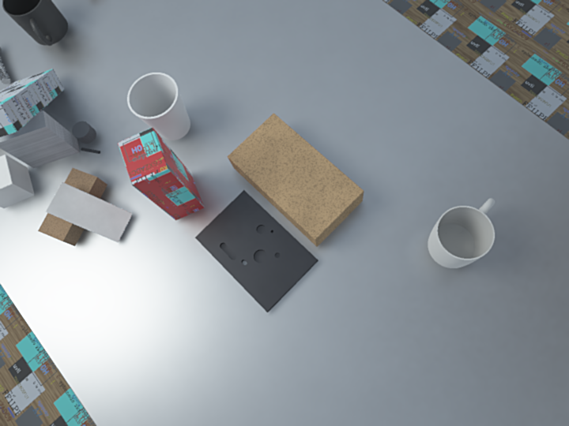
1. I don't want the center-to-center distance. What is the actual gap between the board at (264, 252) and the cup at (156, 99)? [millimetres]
156 mm
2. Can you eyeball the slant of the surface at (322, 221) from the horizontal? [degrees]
0°
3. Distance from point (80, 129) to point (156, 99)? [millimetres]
155 mm
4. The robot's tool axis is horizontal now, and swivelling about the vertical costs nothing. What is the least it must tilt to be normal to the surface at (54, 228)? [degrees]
90°
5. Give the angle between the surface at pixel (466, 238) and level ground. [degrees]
0°
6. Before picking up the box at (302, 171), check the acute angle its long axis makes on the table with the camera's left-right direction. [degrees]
46°
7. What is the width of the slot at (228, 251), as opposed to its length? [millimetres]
10 mm
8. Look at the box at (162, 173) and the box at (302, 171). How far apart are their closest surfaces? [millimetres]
72 mm
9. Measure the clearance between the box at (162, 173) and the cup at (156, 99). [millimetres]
59 mm
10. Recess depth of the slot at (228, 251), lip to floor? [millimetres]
6 mm
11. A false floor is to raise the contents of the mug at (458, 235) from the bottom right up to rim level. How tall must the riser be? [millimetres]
79 mm
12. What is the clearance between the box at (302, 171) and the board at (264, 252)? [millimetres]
15 mm
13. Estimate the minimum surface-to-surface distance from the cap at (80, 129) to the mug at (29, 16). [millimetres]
181 mm
